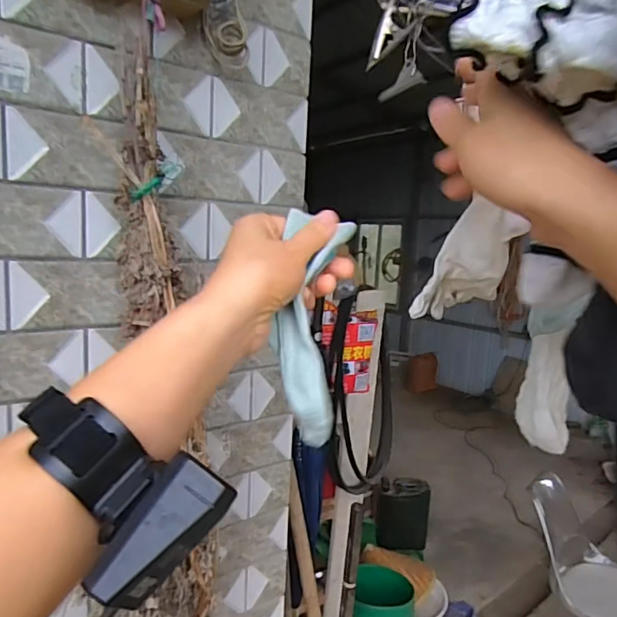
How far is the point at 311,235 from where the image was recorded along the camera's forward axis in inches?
13.68

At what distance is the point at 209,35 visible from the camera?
2.647ft

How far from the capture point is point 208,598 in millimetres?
765

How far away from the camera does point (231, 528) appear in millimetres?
986

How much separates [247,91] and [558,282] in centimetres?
71.6

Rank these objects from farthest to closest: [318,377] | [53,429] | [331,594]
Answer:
1. [331,594]
2. [318,377]
3. [53,429]

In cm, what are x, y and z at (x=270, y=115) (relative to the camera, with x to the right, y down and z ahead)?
(-6.9, -34.8, 90.2)

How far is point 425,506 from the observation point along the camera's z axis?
2.592 meters

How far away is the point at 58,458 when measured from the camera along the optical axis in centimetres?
22.4

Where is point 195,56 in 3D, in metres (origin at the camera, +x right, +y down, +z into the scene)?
(-0.181, -0.405, 0.806)

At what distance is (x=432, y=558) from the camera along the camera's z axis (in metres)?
2.549

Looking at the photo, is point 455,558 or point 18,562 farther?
point 455,558

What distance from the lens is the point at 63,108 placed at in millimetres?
708

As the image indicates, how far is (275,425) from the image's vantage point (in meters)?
1.000

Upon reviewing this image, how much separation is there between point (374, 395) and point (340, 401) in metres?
0.194

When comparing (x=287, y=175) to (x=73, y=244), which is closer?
(x=73, y=244)

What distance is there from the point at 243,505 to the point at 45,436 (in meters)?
0.833

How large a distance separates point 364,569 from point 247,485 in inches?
41.53

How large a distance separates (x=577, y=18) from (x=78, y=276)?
0.708 m

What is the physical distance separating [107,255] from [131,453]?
1.948 ft

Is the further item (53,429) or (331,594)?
(331,594)

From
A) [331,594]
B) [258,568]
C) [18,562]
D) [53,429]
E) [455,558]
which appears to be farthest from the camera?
[455,558]

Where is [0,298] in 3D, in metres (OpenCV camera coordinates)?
(-0.428, -0.013, 0.696)
